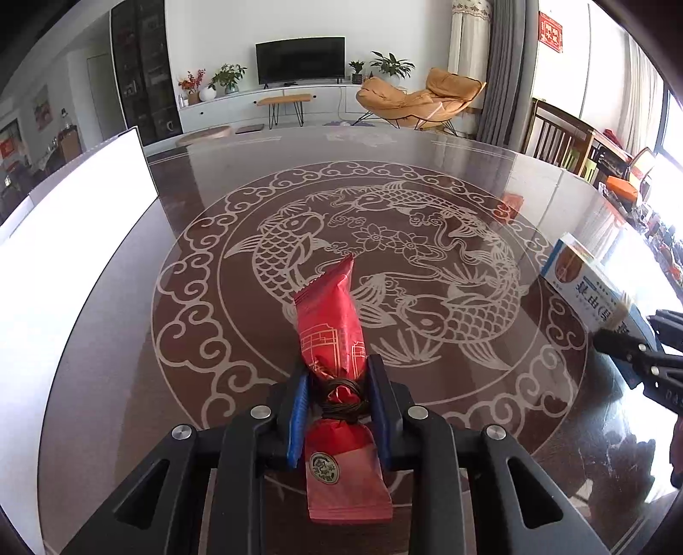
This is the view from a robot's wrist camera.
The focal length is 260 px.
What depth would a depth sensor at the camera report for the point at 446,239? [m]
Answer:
Estimated at 0.202 meters.
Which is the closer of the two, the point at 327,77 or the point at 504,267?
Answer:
That would be the point at 504,267.
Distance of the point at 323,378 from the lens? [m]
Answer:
Roughly 0.095 meters.
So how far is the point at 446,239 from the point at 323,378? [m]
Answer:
I'd say 0.158 meters.
